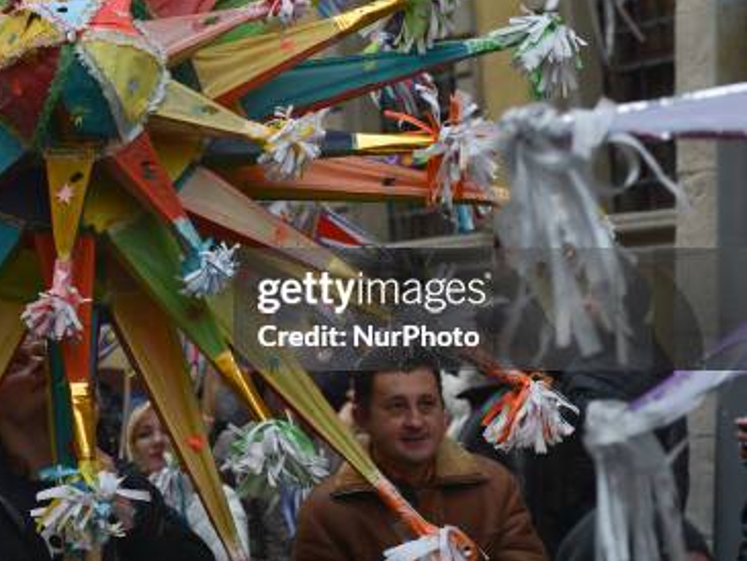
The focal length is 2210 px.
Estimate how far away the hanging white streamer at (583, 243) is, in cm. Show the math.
Opposite edges: (576, 107), (583, 355)
Actual size ≈ 28.5 cm
Size in the image = √((583 - 576)² + (355 - 107)²) = 248 px
Distance from the camera = focal length × actual size / size in the image = 2210 × 28.5 / 248 = 254.0 cm
